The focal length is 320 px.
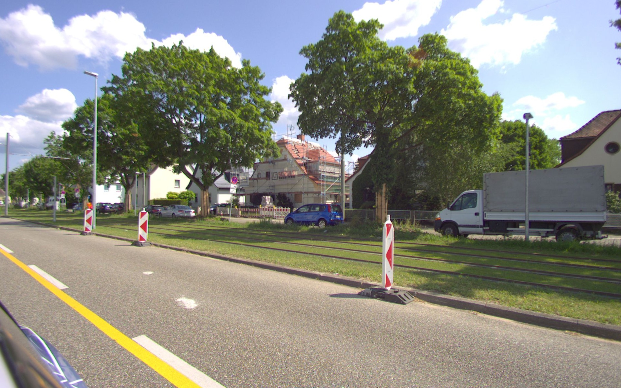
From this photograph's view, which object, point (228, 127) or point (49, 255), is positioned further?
point (228, 127)

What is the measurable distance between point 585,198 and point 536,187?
4.69ft

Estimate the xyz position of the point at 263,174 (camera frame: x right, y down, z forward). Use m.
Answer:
(-5.60, -2.40, 43.00)

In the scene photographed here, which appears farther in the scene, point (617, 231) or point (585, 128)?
point (585, 128)

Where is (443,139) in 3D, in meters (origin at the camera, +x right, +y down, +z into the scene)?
(6.02, -2.27, 14.04)

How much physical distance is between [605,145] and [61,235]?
106ft

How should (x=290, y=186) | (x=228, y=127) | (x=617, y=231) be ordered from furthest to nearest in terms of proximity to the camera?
(x=290, y=186) → (x=228, y=127) → (x=617, y=231)

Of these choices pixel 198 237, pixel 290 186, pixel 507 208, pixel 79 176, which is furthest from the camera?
pixel 79 176

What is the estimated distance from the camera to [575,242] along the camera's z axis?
1016 centimetres

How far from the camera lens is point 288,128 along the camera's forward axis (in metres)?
39.2

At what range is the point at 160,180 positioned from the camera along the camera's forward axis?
203 ft

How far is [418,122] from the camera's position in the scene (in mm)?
15638

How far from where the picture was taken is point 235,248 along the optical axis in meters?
10.6

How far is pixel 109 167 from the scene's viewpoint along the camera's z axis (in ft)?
139

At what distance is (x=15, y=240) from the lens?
42.4 feet

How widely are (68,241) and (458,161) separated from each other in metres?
21.1

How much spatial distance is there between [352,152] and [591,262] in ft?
41.8

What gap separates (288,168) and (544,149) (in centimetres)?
3036

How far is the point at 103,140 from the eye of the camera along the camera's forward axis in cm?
3742

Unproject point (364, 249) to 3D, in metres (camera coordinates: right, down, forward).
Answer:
(1.99, 1.85, 10.85)

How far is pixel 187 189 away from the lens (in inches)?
2200

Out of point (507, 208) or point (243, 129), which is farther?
point (243, 129)

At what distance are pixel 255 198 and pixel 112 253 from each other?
30904 millimetres
